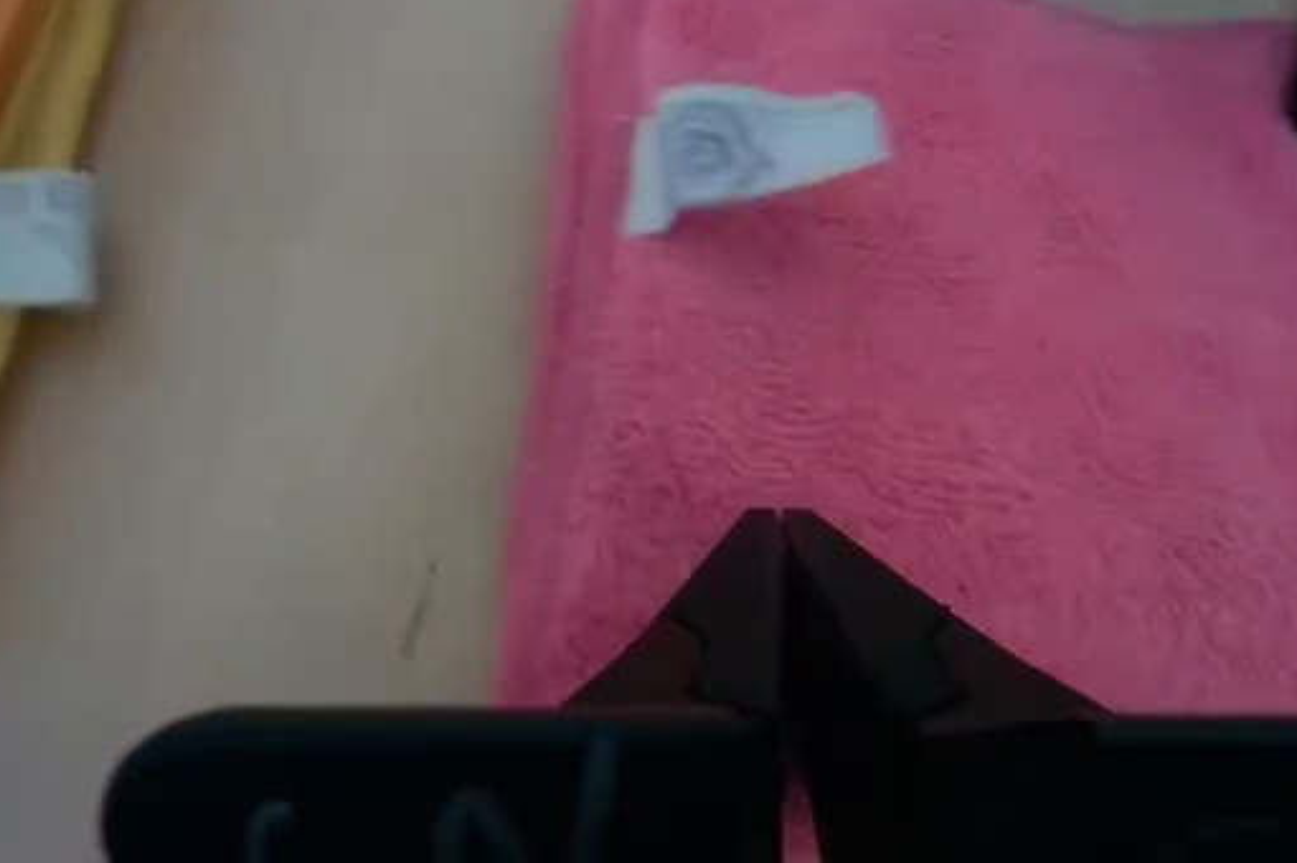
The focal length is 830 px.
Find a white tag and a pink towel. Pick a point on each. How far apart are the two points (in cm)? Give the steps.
White tag: at (737, 143), depth ≈ 12.2 cm
Pink towel: at (1034, 346), depth ≈ 13.6 cm
Gap in the image plane ≈ 5.7 cm
Depth gap = 13.6 − 12.2 = 1.4 cm
Total distance = √(gap in the image plane² + depth gap²) = √(5.7² + 1.4²) = 5.9 cm
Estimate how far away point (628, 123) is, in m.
0.136
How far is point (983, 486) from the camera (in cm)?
12.7
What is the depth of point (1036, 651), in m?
0.120
